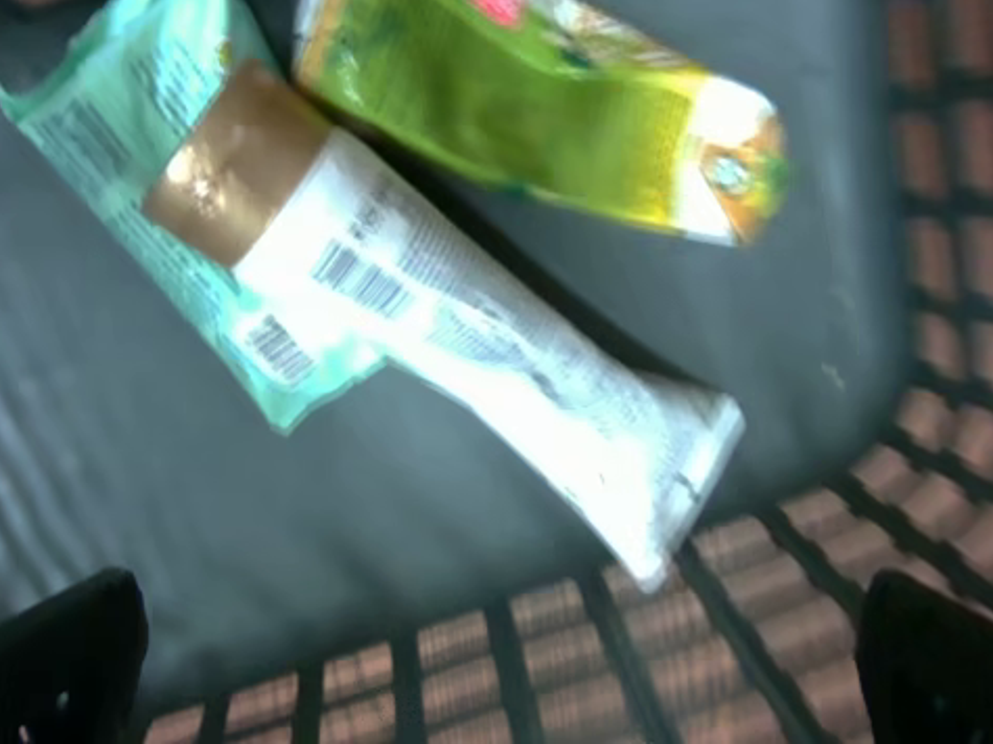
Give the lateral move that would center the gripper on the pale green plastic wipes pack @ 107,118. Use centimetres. 11.4 cm to the left or so.
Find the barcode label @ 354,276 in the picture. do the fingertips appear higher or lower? In the picture, the fingertips appear lower than the barcode label @ 354,276.
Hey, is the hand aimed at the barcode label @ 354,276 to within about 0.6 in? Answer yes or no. No
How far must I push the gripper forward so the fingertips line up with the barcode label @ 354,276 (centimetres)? I'd say 9.2 cm.
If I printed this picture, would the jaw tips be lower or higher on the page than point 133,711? In the picture, the jaw tips appear higher than point 133,711.
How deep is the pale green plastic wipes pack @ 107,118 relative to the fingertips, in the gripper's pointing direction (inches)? 5.6 in ahead.
